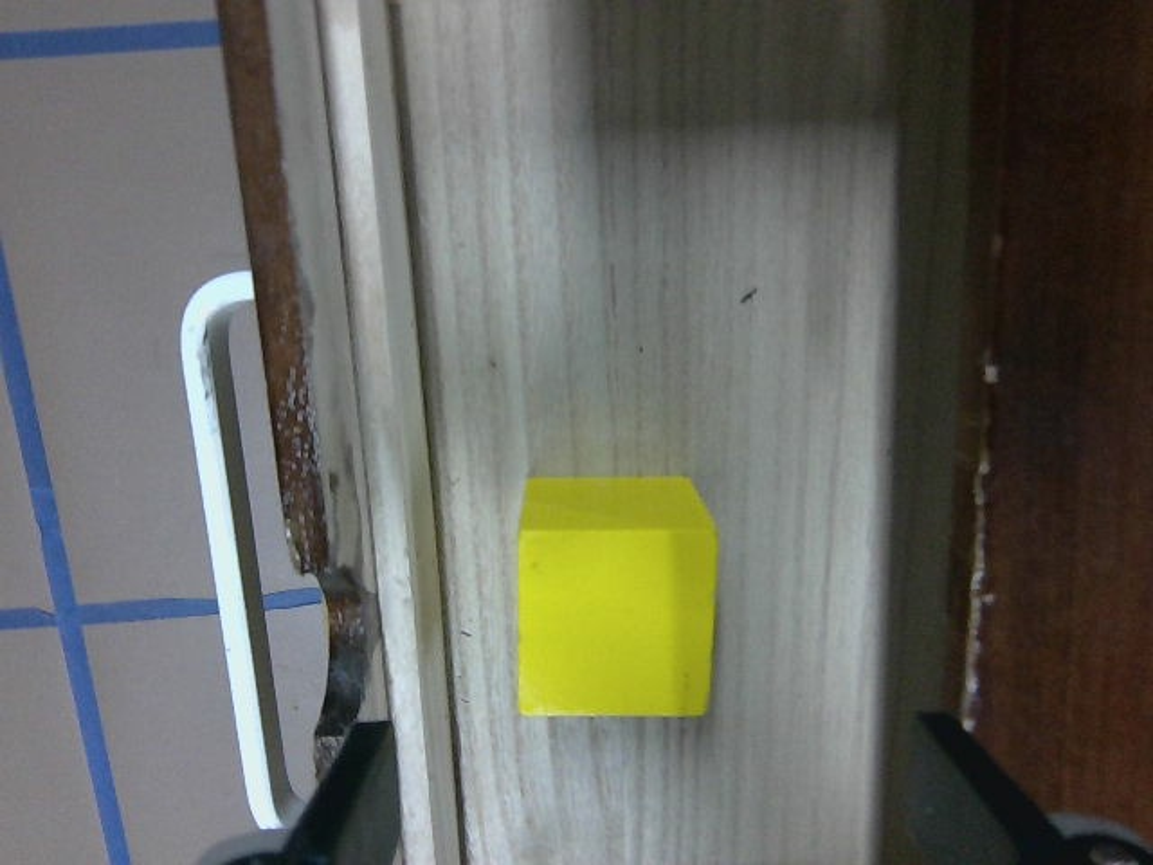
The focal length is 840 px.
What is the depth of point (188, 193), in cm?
34.2
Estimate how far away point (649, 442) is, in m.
0.248
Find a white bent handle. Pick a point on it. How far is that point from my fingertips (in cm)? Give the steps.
Where the fingertips would meet: pixel (646, 735), depth ≈ 16.0 cm
White bent handle: pixel (274, 802), depth ≈ 23.7 cm
Ahead = object depth - fingertip depth = 23.7 - 16.0 = 7.7 cm
Right of the fingertips ≈ -9.9 cm
Down from the fingertips ≈ 4.7 cm
Total distance = √(ahead² + right² + down²) = √(7.7² + (-9.9)² + 4.7²) = 13.4 cm
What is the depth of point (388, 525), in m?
0.209
